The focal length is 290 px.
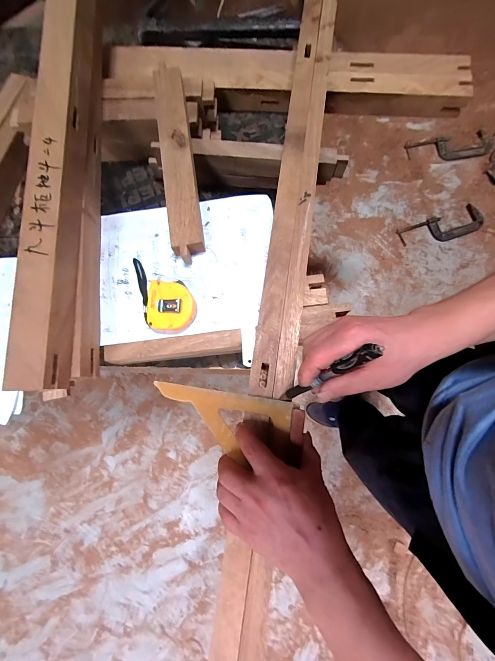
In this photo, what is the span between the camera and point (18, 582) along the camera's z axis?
1.068 m

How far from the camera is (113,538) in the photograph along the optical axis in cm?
110.0

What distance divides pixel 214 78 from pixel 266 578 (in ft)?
2.600

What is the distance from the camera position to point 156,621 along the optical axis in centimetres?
105.0

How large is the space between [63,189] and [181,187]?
0.154m

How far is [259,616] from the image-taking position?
0.980ft

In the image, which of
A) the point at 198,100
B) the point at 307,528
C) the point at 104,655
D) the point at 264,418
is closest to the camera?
the point at 307,528

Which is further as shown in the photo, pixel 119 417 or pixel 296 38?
pixel 119 417

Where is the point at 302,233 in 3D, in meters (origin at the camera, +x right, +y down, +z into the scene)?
(0.076, -0.134, 0.396)

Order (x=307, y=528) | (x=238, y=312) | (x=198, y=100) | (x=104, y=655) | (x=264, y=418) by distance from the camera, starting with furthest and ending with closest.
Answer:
(x=104, y=655) → (x=198, y=100) → (x=238, y=312) → (x=264, y=418) → (x=307, y=528)

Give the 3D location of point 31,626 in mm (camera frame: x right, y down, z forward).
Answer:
(-787, 1077, 1045)

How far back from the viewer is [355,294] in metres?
1.235

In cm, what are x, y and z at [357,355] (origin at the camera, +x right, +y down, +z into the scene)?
(9.8, 2.2, 25.4)

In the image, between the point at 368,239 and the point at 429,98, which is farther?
the point at 368,239

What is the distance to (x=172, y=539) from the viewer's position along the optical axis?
110.0 centimetres

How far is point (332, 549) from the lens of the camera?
24.7 centimetres

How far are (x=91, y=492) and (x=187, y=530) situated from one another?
0.406m

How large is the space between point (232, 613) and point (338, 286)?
3.732 ft

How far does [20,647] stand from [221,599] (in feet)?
4.530

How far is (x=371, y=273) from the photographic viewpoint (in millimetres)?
1257

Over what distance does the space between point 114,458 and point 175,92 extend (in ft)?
3.980

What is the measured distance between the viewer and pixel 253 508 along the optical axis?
27.8 cm
